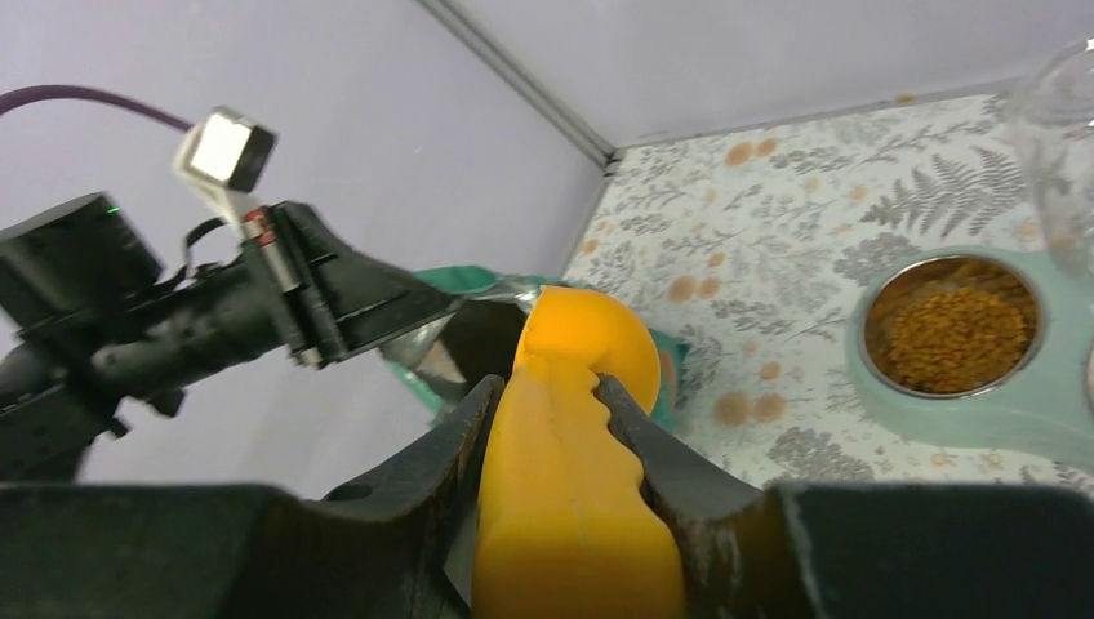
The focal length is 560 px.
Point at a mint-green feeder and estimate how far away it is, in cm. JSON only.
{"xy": [1023, 413], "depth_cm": 35.1}
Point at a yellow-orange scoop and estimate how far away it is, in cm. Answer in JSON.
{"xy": [576, 547], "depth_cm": 6.4}
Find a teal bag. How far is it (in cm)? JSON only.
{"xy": [461, 280], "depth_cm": 36.0}
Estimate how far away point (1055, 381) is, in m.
0.346
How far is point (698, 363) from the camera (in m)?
0.623
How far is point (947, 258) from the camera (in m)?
0.429
